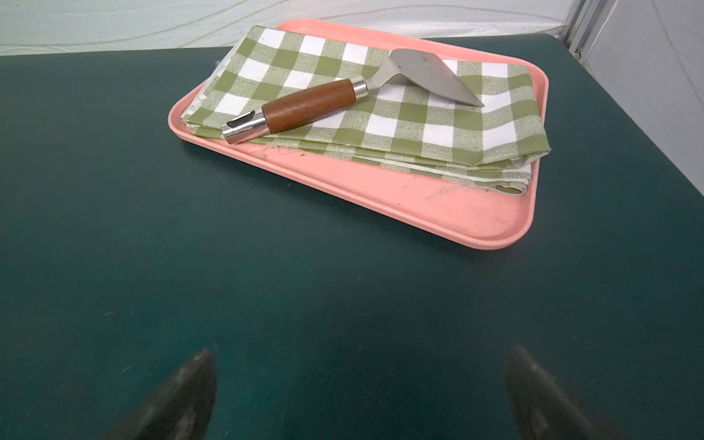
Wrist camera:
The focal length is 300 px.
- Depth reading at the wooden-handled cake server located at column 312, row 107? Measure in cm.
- 25.5 cm
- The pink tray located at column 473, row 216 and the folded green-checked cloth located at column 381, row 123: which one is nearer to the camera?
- The pink tray
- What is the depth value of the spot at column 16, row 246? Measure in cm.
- 21.3 cm
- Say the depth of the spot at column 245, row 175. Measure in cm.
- 24.9 cm
